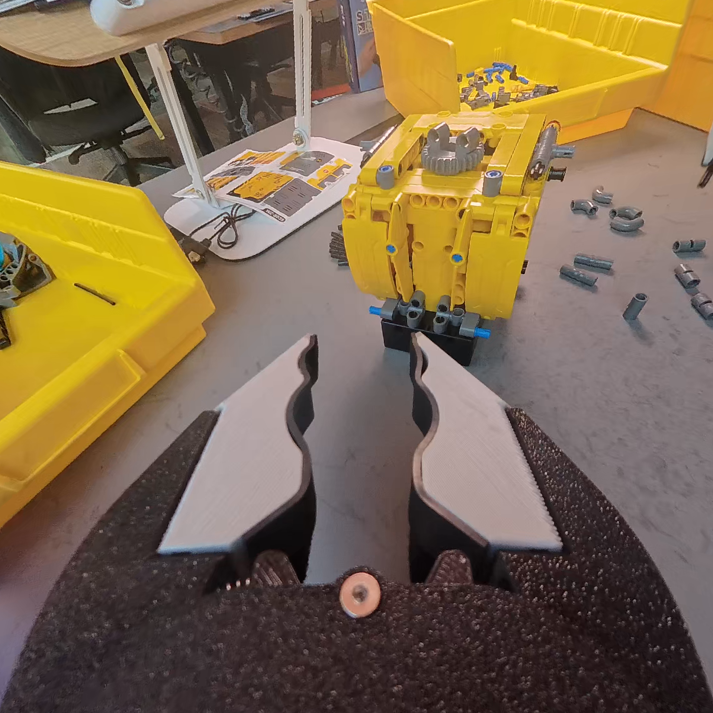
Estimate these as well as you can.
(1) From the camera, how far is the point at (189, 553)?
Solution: From the viewpoint of this photo, the point at (189, 553) is 6.1 centimetres away.
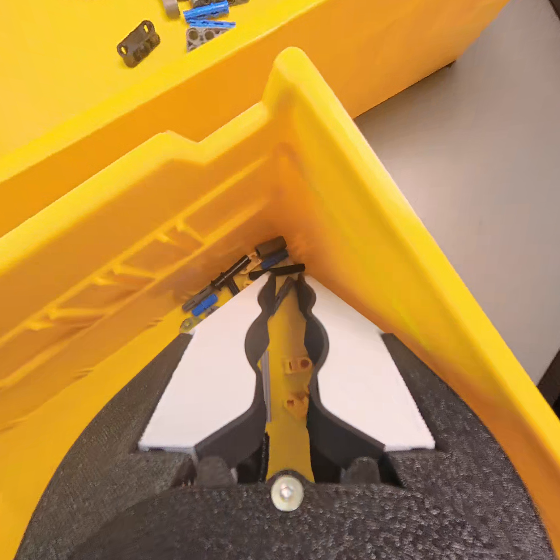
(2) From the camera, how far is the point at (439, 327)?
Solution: From the viewpoint of this photo, the point at (439, 327) is 7.5 centimetres away.
